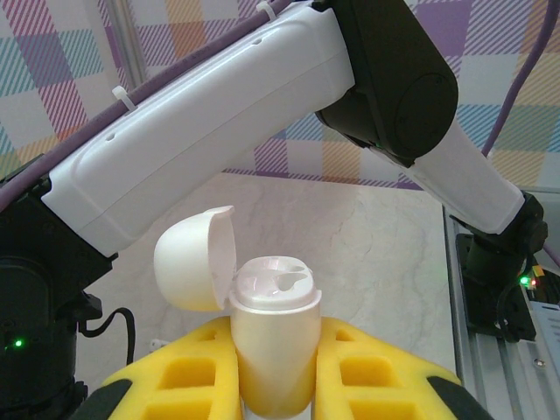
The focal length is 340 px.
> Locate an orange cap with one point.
Can't see any orange cap
> Can you tell me whether pixel column 507, row 171 or pixel column 164, row 307 is closer to the camera?
pixel column 164, row 307
> Point to a white charging case.
column 273, row 336
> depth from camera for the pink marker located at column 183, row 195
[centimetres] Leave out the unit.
Can't see any pink marker
